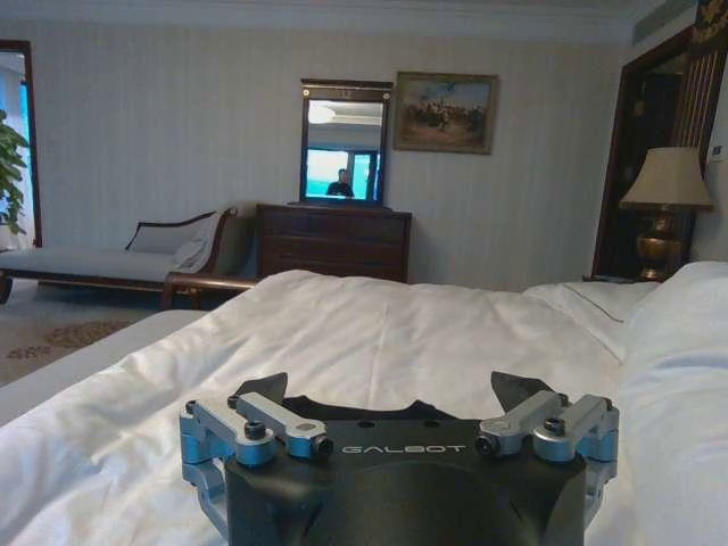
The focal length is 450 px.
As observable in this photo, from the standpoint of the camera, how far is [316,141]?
11.695ft

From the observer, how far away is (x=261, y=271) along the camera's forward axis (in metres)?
3.340

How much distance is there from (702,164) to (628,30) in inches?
60.76

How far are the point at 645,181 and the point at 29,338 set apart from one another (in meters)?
3.525

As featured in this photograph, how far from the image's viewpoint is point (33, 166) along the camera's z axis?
374.5 cm

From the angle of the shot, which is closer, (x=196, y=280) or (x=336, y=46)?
(x=196, y=280)

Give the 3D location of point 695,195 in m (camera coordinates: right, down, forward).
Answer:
(1.617, -0.408, 2.187)

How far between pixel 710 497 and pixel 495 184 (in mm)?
3444

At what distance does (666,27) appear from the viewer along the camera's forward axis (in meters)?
2.845

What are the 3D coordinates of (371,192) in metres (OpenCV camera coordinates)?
(0.046, -0.687, 3.611)

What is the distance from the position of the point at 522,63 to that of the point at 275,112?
6.381 feet

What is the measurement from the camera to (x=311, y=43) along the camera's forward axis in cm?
347.1

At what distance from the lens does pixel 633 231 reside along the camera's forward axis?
3.234 metres

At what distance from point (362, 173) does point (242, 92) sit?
1.143 metres

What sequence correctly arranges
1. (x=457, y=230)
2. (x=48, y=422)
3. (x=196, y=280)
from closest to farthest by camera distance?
(x=48, y=422)
(x=196, y=280)
(x=457, y=230)

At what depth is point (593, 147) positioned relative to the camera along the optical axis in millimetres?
3477

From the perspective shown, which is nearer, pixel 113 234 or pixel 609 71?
pixel 609 71

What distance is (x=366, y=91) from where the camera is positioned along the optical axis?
3.469 metres

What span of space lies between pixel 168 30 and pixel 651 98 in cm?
364.5

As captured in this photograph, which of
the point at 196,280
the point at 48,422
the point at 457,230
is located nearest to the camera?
the point at 48,422

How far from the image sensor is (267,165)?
3.639 metres

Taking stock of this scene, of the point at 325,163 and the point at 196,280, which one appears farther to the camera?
the point at 325,163

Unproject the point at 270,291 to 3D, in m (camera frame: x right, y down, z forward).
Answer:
(-0.311, 0.044, 1.467)
